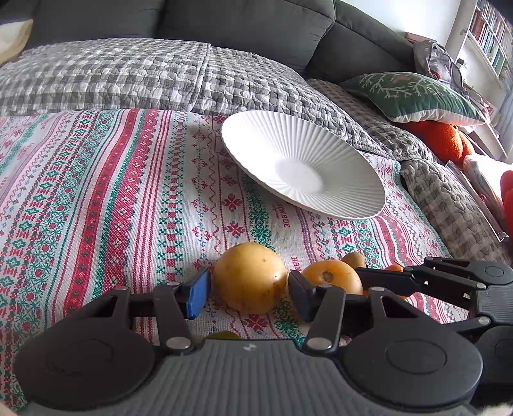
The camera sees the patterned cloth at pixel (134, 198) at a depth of 19 cm.
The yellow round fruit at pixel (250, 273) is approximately 5 cm in width.
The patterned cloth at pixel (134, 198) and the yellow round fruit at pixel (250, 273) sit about 12 cm from each other.
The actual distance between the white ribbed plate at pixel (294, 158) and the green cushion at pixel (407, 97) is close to 42 cm.
